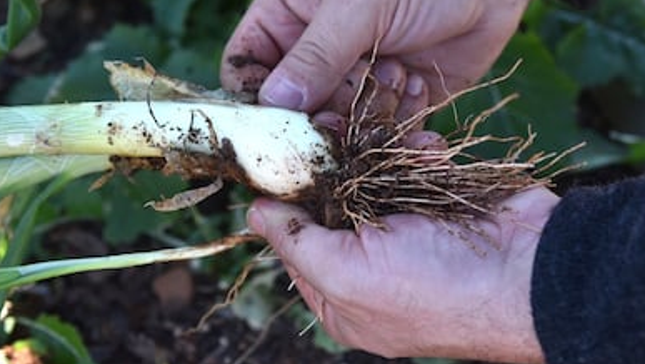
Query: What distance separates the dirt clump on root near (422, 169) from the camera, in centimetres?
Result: 70.0
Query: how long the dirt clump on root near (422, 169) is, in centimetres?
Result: 11.0
